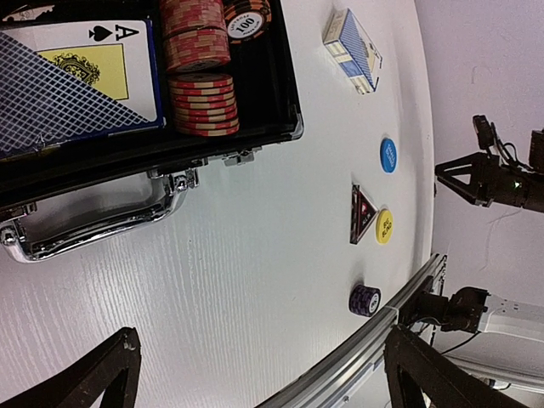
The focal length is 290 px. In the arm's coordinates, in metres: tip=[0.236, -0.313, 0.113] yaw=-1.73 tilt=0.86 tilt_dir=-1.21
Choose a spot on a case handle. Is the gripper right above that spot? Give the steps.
Case handle: at (25, 251)
Going straight down, the gripper lands at: (142, 275)
Gap right in the image ≈ -0.071 m
Gap up in the image ≈ 0.026 m
Image right, in the arm's axes = (cos(yaw), sin(yaw)) = (cos(-1.73), sin(-1.73)) = (-0.159, -0.987)
Image up, in the arm's axes = (-sin(yaw), cos(yaw)) = (0.987, -0.159)
Move = gap right * image right + gap up * image up = -0.071 * (-0.159, -0.987) + 0.026 * (0.987, -0.159) = (0.037, 0.066) m
New position = tip + move = (0.236, -0.313) + (0.037, 0.066) = (0.273, -0.247) m
Distance to move = sqrt(0.037^2 + 0.066^2) = 0.076 m
Lined up (within 0.02 m)? 0.076 >= 0.02, so no
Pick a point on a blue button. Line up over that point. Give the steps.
Blue button: at (388, 150)
Going straight down, the gripper lands at: (142, 275)
Gap right in the image ≈ 0.340 m
Gap up in the image ≈ 0.105 m
Image right, in the arm's axes = (cos(yaw), sin(yaw)) = (cos(-1.73), sin(-1.73)) = (-0.159, -0.987)
Image up, in the arm's axes = (-sin(yaw), cos(yaw)) = (0.987, -0.159)
Move = gap right * image right + gap up * image up = 0.340 * (-0.159, -0.987) + 0.105 * (0.987, -0.159) = (0.050, -0.352) m
New position = tip + move = (0.236, -0.313) + (0.050, -0.352) = (0.286, -0.665) m
Distance to move = sqrt(0.050^2 + (-0.352)^2) = 0.356 m
Lined up before moving (within 0.02 m)? 0.356 >= 0.02, so no
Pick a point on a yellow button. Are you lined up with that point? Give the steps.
Yellow button: at (384, 227)
Going straight down, the gripper lands at: (142, 275)
Gap right in the image ≈ 0.334 m
Gap up in the image ≈ -0.005 m (as if seen from straight overhead; perspective puts the point's pixel above the landing spot)
Image right, in the arm's axes = (cos(yaw), sin(yaw)) = (cos(-1.73), sin(-1.73)) = (-0.159, -0.987)
Image up, in the arm's axes = (-sin(yaw), cos(yaw)) = (0.987, -0.159)
Move = gap right * image right + gap up * image up = 0.334 * (-0.159, -0.987) + (-0.005) * (0.987, -0.159) = (-0.058, -0.329) m
New position = tip + move = (0.236, -0.313) + (-0.058, -0.329) = (0.178, -0.642) m
Distance to move = sqrt((-0.058)^2 + (-0.329)^2) = 0.334 m
Lined up (within 0.02 m)? 0.334 >= 0.02, so no
